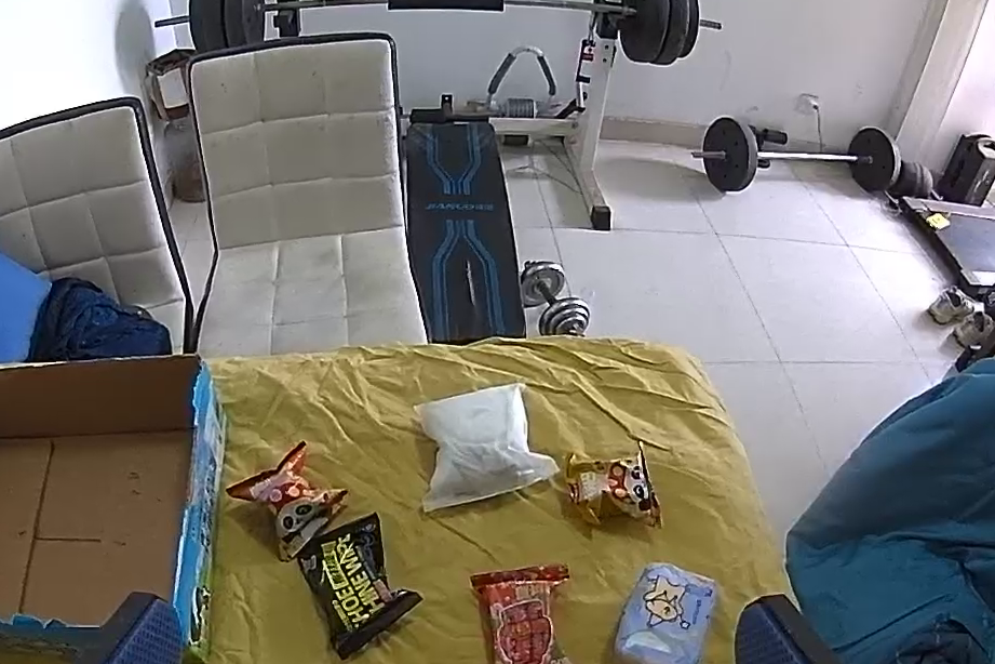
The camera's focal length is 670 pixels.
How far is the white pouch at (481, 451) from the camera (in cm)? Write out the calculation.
Real span: about 9.9 cm
Endpoints: (467, 393), (492, 496)
Span in the image = sqrt((492 - 467)^2 + (496 - 393)^2) = 106 px
Distance from the camera = focal length * real span / span in the image = 670 * 9.9 / 106 = 62.6 cm
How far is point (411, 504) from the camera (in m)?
0.608
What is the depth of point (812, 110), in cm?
222.8
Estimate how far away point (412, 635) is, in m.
0.531
